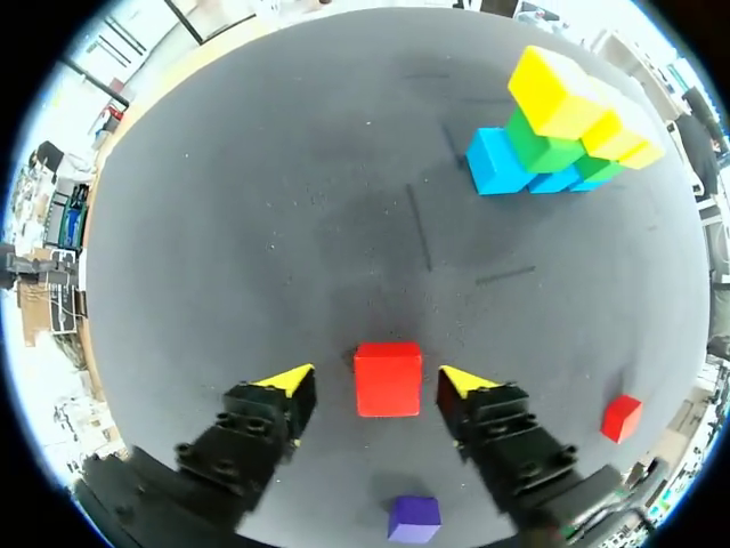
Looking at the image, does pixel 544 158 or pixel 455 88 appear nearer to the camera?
pixel 544 158

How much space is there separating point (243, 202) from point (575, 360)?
0.26m

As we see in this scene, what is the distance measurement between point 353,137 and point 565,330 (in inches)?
7.51

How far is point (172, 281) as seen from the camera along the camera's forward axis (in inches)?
5.46

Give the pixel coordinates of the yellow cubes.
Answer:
[565,97]

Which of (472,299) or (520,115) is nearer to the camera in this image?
(520,115)

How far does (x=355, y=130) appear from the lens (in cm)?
13.8

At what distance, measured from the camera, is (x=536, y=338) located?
0.402ft

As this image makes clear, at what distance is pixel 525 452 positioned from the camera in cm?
4.6

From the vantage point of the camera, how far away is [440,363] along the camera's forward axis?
125 mm

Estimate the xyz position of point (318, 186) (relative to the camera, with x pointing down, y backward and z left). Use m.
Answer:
(-0.056, -0.136, 0.035)

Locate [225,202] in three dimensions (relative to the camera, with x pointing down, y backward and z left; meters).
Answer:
(-0.054, -0.140, 0.107)

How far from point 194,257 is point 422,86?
21.4cm

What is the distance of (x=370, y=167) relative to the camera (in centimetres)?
13.6

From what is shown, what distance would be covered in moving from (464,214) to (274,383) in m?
0.13

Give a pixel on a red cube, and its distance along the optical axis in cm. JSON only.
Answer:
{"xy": [388, 378], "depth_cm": 9.2}

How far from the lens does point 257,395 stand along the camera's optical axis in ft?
0.23

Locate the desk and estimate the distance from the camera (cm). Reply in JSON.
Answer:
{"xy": [264, 228], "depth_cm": 13.6}

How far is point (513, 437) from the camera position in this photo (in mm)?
54
